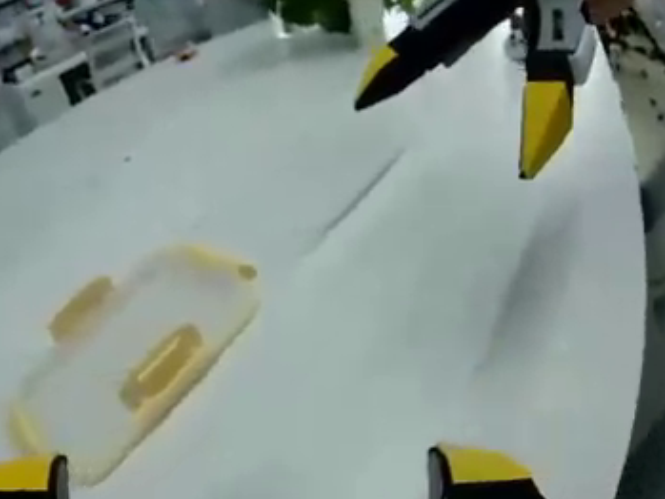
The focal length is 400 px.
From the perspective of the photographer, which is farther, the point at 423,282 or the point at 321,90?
the point at 321,90

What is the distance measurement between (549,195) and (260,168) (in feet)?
0.96

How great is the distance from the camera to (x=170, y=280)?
0.967 ft

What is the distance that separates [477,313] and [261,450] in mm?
153

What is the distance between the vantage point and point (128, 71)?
2554 mm

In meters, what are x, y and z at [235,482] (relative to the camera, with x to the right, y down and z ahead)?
(-0.044, 0.118, 0.176)

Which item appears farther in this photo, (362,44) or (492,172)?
(362,44)

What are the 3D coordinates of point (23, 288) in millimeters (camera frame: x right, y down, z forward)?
(-303, 37, 315)

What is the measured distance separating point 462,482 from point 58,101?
10.101 feet

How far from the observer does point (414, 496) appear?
0.17 m

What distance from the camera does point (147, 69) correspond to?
3.477ft

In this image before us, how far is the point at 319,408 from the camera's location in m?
0.21

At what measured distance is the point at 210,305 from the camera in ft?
0.88

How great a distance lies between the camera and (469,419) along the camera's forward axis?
0.630 ft

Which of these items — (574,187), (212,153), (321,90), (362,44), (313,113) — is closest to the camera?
(574,187)

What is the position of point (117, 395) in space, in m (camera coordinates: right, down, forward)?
(-0.134, 0.093, 0.218)

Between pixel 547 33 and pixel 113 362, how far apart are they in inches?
13.39

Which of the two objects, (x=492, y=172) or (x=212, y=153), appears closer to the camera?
(x=492, y=172)

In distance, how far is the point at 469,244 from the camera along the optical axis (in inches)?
11.59

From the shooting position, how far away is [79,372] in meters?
0.23

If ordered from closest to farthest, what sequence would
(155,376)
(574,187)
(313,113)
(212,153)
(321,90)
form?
(155,376)
(574,187)
(212,153)
(313,113)
(321,90)

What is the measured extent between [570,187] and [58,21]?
420.7cm

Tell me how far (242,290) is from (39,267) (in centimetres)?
24.7
